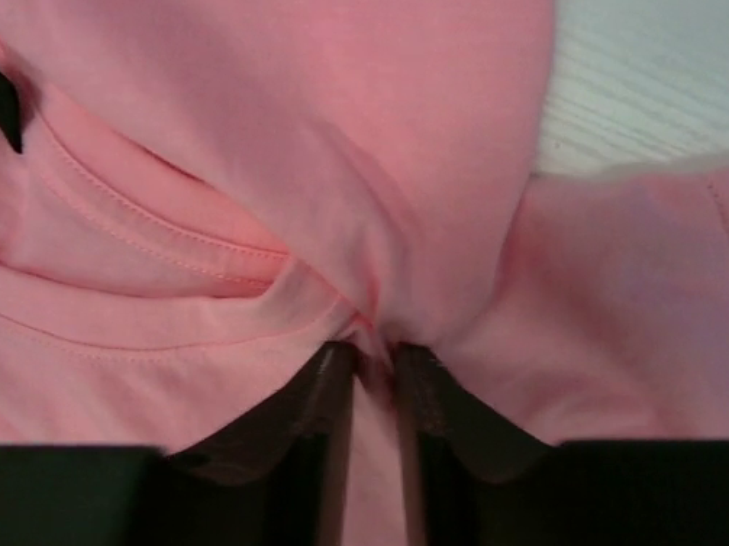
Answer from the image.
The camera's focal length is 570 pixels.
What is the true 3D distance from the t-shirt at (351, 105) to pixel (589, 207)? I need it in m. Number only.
0.059

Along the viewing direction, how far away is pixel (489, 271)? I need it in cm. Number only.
13.1

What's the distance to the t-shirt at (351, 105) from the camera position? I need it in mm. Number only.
129

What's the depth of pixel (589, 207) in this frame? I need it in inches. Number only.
5.1

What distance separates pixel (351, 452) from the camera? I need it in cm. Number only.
15.1

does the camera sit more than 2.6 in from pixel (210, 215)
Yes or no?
Yes

